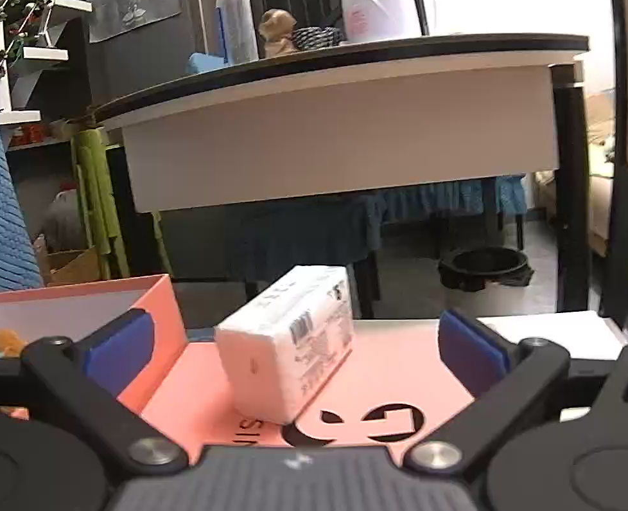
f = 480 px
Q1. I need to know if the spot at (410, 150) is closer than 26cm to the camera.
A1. no

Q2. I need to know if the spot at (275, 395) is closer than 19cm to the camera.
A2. no

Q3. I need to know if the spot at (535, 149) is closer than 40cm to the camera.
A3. no

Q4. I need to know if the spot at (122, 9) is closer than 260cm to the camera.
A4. yes

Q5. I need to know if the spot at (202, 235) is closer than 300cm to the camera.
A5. yes

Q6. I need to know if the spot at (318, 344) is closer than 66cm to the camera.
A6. yes

